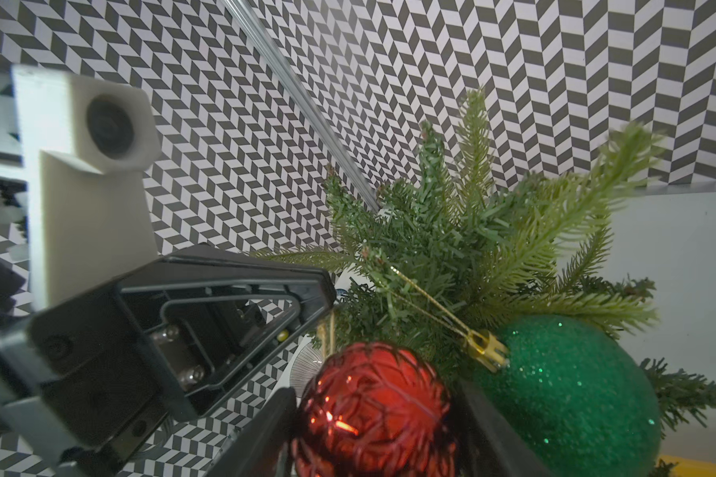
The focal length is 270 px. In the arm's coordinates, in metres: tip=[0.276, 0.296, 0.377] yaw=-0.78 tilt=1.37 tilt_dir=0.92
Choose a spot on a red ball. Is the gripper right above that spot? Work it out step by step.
Red ball: at (375, 413)
Spot straight below the gripper: (365, 399)
Error right in the image ≈ 0.015 m
Error up in the image ≈ -0.014 m
Image right, in the arm's axes = (cos(yaw), sin(yaw)) = (cos(-0.78), sin(-0.78)) = (0.711, -0.703)
Image up, in the arm's axes = (-sin(yaw), cos(yaw)) = (0.703, 0.711)
Move = error right × image right + error up × image up = 0.015 × (0.711, -0.703) + (-0.014) × (0.703, 0.711) = (0.001, -0.020) m
New position = tip + move = (0.276, 0.296) + (0.001, -0.020) = (0.277, 0.276) m
Length of the move = √(0.001² + (-0.020)²) = 0.02002 m
Lined up (within 0.02 m)? 0.02002 ≥ 0.02, so no
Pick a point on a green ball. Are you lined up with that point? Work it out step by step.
Green ball: at (569, 396)
Spot straight below the gripper: (365, 399)
Error right in the image ≈ 0.062 m
Error up in the image ≈ 0.000 m
Image right, in the arm's axes = (cos(yaw), sin(yaw)) = (cos(-0.78), sin(-0.78)) = (0.711, -0.703)
Image up, in the arm's axes = (-sin(yaw), cos(yaw)) = (0.703, 0.711)
Move = error right × image right + error up × image up = 0.062 × (0.711, -0.703) + 0.000 × (0.703, 0.711) = (0.044, -0.044) m
New position = tip + move = (0.276, 0.296) + (0.044, -0.044) = (0.320, 0.252) m
Length of the move = √(0.044² + (-0.044)²) = 0.062 m
Lined up (within 0.02 m)? 0.062 ≥ 0.02, so no
